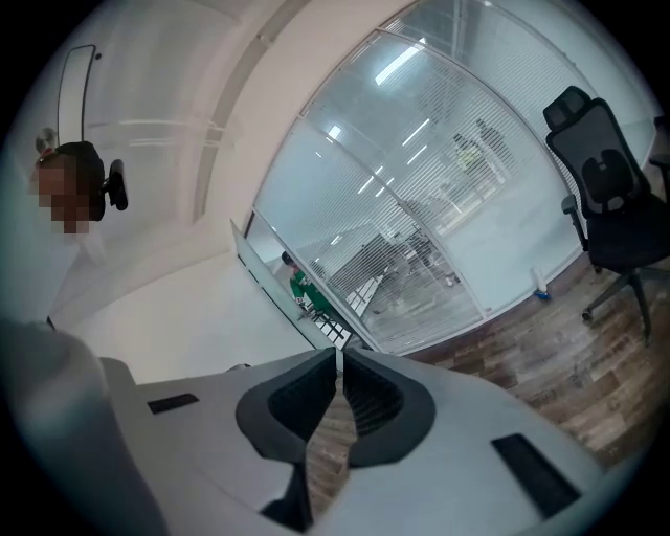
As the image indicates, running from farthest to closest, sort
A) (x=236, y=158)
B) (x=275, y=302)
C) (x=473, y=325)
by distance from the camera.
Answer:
(x=275, y=302) → (x=236, y=158) → (x=473, y=325)

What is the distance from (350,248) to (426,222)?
1.938 feet

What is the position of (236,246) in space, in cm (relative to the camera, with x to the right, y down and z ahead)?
(-144.6, -30.1, 198.2)

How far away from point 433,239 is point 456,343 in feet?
2.71

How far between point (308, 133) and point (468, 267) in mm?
1533

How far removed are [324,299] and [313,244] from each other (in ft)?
1.95

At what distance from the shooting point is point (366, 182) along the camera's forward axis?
3.239 feet

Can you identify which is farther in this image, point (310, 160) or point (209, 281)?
point (209, 281)

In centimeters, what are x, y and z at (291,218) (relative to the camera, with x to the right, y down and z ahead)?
(-43.9, -46.1, 139.4)

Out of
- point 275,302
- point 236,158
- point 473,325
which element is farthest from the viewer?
point 275,302

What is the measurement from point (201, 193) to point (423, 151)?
2.63m

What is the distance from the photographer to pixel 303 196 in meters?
1.25

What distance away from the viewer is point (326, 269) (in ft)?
4.71

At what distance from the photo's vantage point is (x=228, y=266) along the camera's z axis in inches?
76.62

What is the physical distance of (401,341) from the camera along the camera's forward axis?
53.49 inches

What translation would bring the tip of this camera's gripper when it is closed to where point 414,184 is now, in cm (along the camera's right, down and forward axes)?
(47.2, -56.9, 75.4)

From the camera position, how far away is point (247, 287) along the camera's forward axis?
1955 millimetres

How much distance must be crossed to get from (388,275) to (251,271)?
1.82 metres

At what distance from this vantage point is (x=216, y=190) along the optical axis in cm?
175.3

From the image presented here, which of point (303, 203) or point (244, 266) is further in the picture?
point (244, 266)

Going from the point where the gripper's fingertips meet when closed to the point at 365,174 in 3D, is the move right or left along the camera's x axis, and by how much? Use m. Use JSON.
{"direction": "right", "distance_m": 0.188}

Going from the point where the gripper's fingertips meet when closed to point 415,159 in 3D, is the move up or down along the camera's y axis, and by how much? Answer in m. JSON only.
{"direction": "up", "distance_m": 0.712}

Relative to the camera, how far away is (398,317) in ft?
4.20

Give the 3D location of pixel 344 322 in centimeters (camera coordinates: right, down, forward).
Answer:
(6.4, 59.1, 164.0)

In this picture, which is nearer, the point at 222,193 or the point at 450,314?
the point at 450,314

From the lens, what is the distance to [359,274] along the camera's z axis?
1297mm

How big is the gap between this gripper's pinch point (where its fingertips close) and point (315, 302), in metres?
1.63
